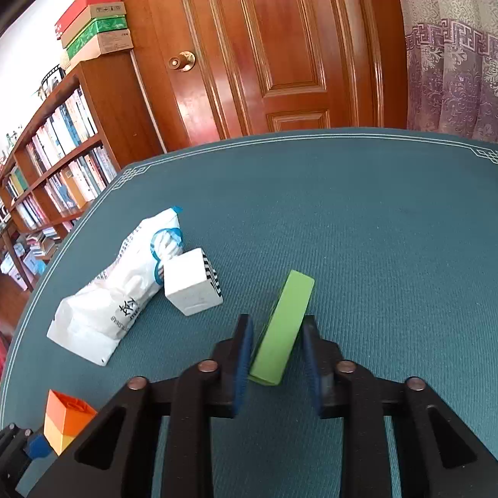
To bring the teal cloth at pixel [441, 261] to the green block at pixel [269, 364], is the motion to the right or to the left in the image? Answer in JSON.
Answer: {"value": "left"}
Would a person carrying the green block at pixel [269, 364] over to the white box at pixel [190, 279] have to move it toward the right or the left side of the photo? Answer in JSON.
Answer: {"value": "left"}
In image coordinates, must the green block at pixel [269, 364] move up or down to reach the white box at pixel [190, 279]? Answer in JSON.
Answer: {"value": "up"}
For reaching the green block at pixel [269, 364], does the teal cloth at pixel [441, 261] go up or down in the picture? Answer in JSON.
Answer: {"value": "down"}
